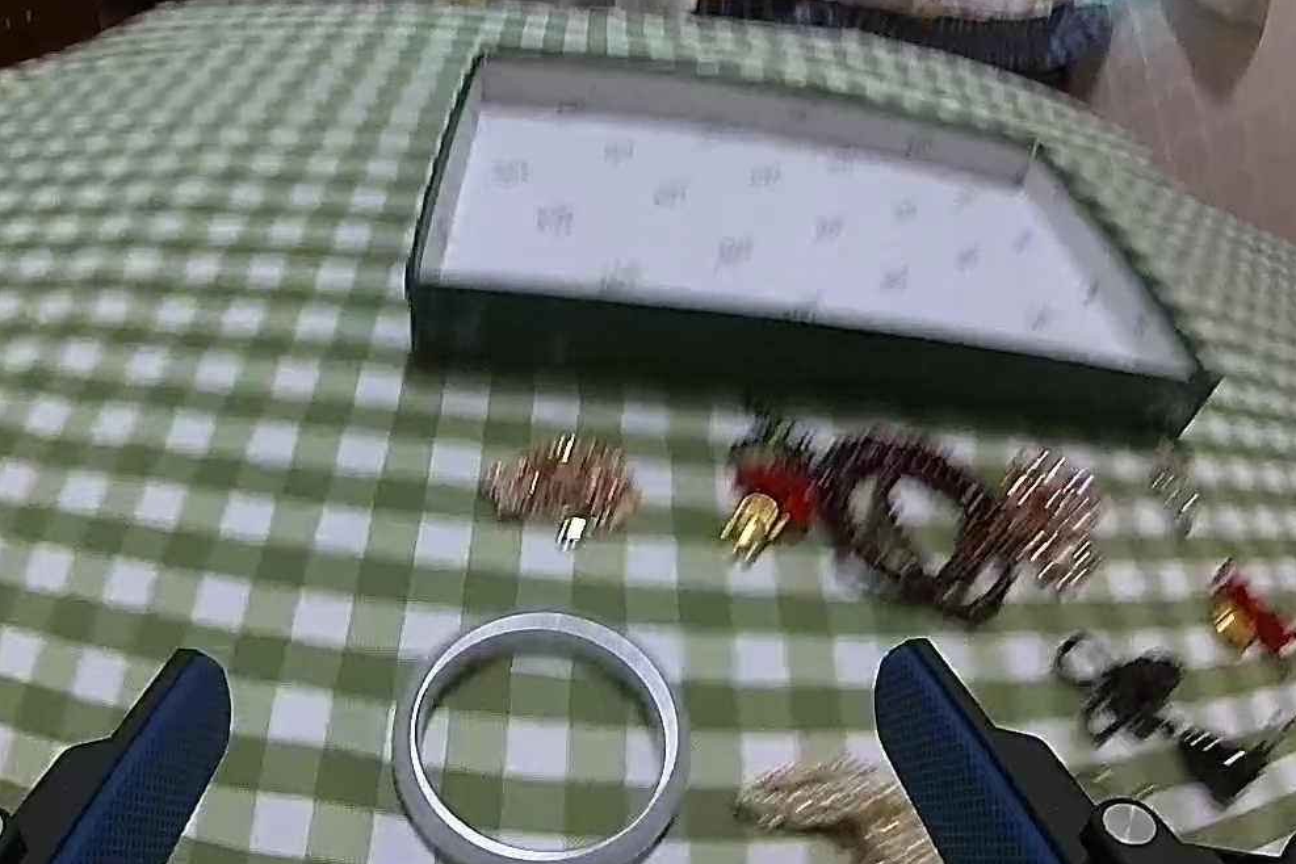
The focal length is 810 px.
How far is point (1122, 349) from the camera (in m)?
0.32
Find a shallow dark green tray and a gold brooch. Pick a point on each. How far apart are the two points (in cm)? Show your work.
Shallow dark green tray: pixel (775, 352), depth ~ 26.1 cm
Gold brooch: pixel (561, 483), depth ~ 23.3 cm
Difference across the image ~ 8.3 cm
Depth difference = 26.1 - 23.3 = 2.8 cm
Straight-line distance = sqrt(difference across the image**2 + depth difference**2) = sqrt(8.3**2 + 2.8**2) = 8.8 cm
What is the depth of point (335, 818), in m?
0.16
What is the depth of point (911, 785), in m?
0.10
